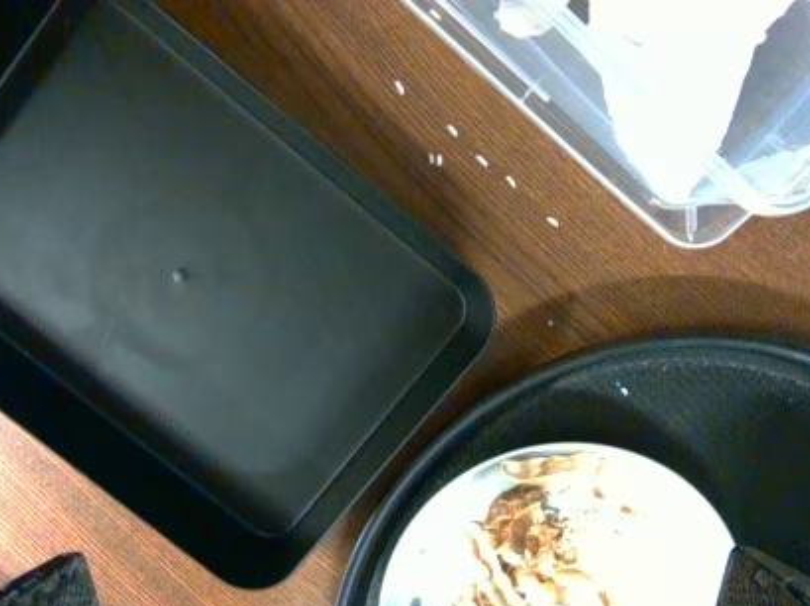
1. teleop check: sideways distance from claw to the black tray at <88, 220>? In cm, please.
left 16.3 centimetres
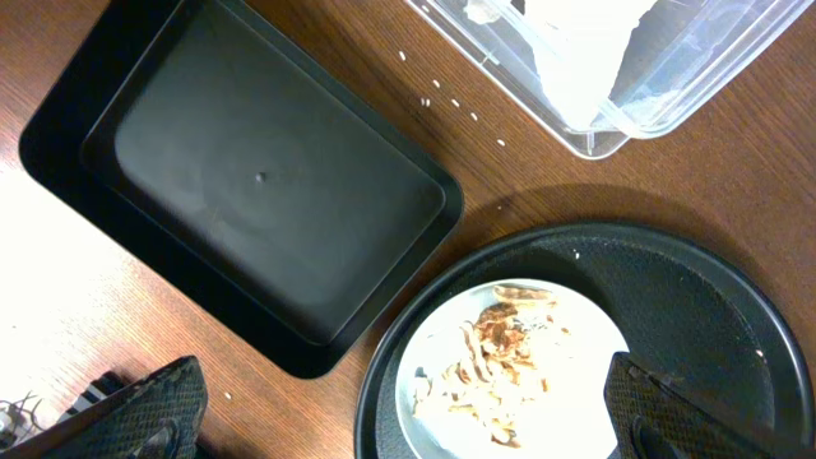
2. teleop check: sideways distance from claw to the black tray at <199, 139>? In cm, please.
left 16.4 centimetres
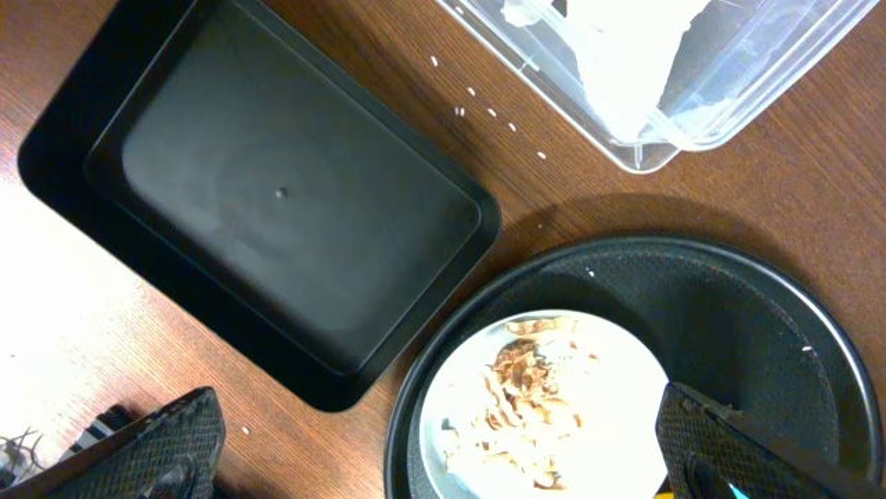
3. teleop check: sideways distance from claw to the black tray at <216, 154>? In cm, please.
left 16.3 centimetres
